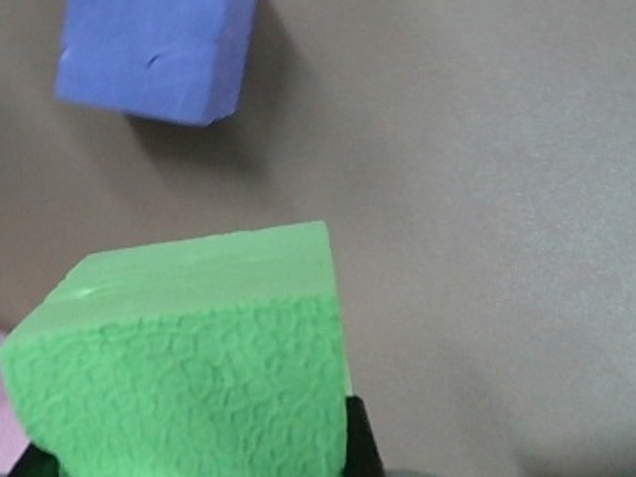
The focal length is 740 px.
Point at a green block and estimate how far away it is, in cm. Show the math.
Position in the image: (180, 370)
Opposite edges: (49, 451), (343, 411)
Apparent span = sqrt((343 - 49)^2 + (451 - 411)^2) = 297 px
Real span ≈ 5.4 cm
Distance from the camera = focal length * real span / apparent span = 740 * 5.4 / 297 = 13.5 cm
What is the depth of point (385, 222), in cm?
32.1
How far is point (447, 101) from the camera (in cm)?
30.9
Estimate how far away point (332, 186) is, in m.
0.32
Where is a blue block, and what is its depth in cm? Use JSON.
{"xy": [159, 25], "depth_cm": 27.0}
